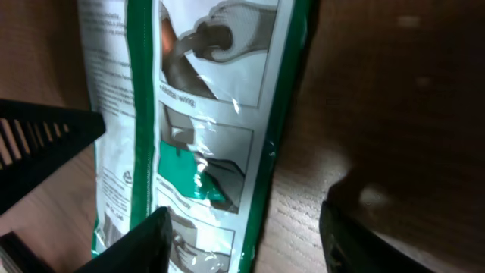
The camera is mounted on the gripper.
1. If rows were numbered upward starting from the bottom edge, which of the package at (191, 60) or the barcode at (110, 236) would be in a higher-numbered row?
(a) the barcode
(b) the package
b
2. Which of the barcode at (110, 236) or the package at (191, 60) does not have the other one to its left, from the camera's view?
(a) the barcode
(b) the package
a
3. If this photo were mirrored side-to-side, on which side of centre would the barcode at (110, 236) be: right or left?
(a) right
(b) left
a
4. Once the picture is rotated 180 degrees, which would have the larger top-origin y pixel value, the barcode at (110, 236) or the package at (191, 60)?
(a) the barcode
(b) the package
b
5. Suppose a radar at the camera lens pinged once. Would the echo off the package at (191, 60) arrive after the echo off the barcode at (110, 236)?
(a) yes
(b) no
b
